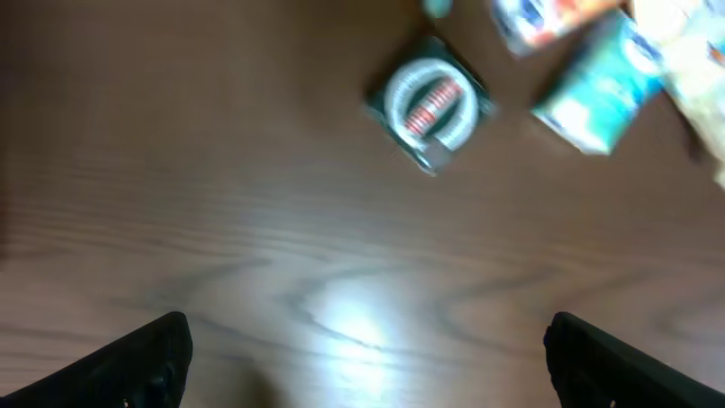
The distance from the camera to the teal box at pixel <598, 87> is 22.8 cm.
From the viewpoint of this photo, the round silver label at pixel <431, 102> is 23.3 cm away.
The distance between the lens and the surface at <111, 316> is 27.3 cm.
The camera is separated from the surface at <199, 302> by 27.5 cm.
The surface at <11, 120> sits 24.2 cm from the camera.
